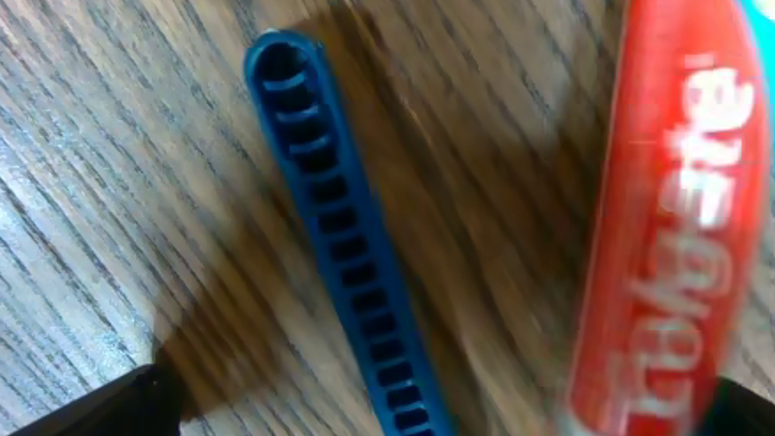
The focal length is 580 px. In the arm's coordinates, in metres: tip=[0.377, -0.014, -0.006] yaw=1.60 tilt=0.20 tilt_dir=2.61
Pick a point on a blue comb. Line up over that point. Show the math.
Blue comb: at (352, 293)
Where the gripper would land: (426, 400)
Error right in the image ≈ -0.011 m
Error up in the image ≈ 0.022 m
Image right, in the arm's axes = (cos(yaw), sin(yaw)) = (cos(1.60), sin(1.60)) = (-0.029, 1.000)
Image up, in the arm's axes = (-sin(yaw), cos(yaw)) = (-1.000, -0.029)
Move = error right × image right + error up × image up = -0.011 × (-0.029, 1.000) + 0.022 × (-1.000, -0.029) = (-0.022, -0.012) m
Target = tip + move = (0.377, -0.014) + (-0.022, -0.012) = (0.355, -0.026) m
Distance to move = √((-0.022)² + (-0.012)²) = 0.025 m
Lined up before moving (within 0.02 m)? 0.025 ≥ 0.02, so no
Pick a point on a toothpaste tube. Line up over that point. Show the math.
Toothpaste tube: at (687, 214)
Where the gripper would land: (426, 400)
Error right in the image ≈ 0.034 m
Error up in the image ≈ 0.036 m
Image right, in the arm's axes = (cos(yaw), sin(yaw)) = (cos(1.60), sin(1.60)) = (-0.029, 1.000)
Image up, in the arm's axes = (-sin(yaw), cos(yaw)) = (-1.000, -0.029)
Move = error right × image right + error up × image up = 0.034 × (-0.029, 1.000) + 0.036 × (-1.000, -0.029) = (-0.037, 0.033) m
Target = tip + move = (0.377, -0.014) + (-0.037, 0.033) = (0.340, 0.019) m
Distance to move = √((-0.037)² + 0.033²) = 0.050 m
Lined up before moving (within 0.02 m)? 0.050 ≥ 0.02, so no
